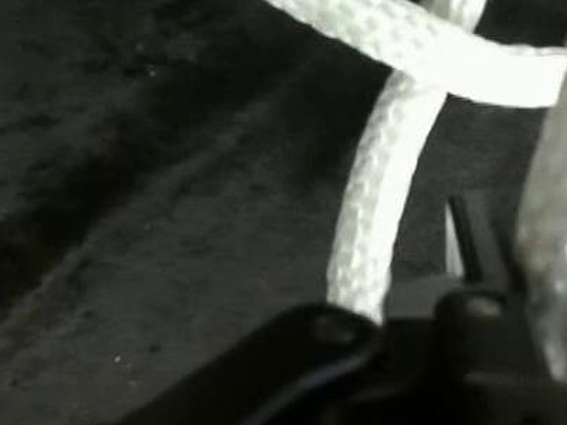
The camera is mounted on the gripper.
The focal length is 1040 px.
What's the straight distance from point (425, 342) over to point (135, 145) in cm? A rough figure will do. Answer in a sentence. The distance is about 13 centimeters.
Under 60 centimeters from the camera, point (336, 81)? yes
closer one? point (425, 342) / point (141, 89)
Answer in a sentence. It looks like point (425, 342) is nearer.
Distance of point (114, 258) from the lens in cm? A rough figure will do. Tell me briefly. Maybe 26 centimeters.
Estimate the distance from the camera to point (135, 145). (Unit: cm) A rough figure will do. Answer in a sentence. It's about 24 centimeters away.
